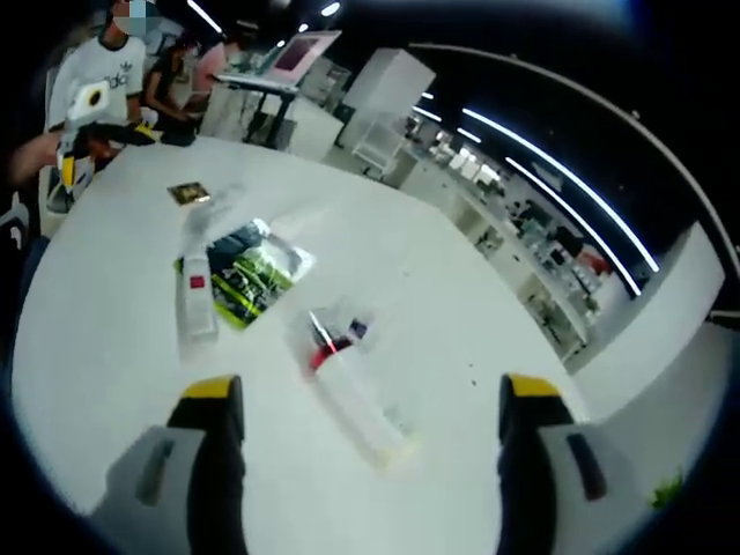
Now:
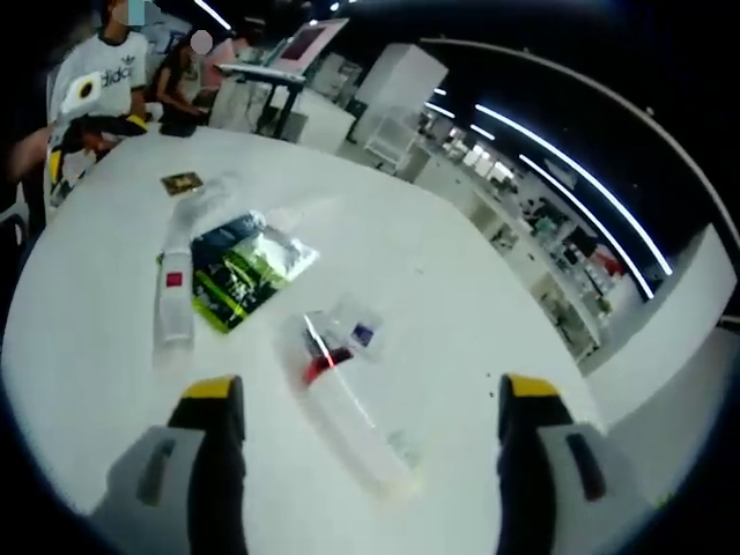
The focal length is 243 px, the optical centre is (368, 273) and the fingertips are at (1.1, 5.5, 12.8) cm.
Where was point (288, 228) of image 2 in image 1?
[289, 236]
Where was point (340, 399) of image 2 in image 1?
[344, 381]
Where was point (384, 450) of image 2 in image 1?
[381, 424]
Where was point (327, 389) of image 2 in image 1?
[333, 372]
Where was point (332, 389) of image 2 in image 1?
[337, 372]
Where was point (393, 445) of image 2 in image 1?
[389, 417]
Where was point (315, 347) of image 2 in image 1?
[320, 338]
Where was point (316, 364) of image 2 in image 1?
[322, 352]
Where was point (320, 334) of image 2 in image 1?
[325, 327]
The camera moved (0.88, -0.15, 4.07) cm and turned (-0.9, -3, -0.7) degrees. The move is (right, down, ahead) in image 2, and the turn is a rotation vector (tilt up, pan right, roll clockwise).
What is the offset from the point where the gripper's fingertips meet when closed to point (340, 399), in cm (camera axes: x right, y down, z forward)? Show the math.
Same point in image 1: (344, 381)
Lens distortion: too large to triangulate
Depth ≈ 16.2 cm
Right of the camera ≈ -2.1 cm
Down from the camera ≈ 9.3 cm
Offset = (right, down, depth) − fingertips = (-2.1, 9.3, 16.2) − (1.1, 5.5, 12.8) = (-3.2, 3.8, 3.4) cm
Is that point where the fingertips would close? no
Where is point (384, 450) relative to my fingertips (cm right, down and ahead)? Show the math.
Same point in image 1: (381, 424)
Lens distortion: too large to triangulate
Depth ≈ 13.9 cm
Right of the camera ≈ 1.1 cm
Down from the camera ≈ 12.6 cm
Offset = (right, down, depth) − fingertips = (1.1, 12.6, 13.9) − (1.1, 5.5, 12.8) = (0.0, 7.1, 1.1) cm
Is that point where the fingertips would close? no
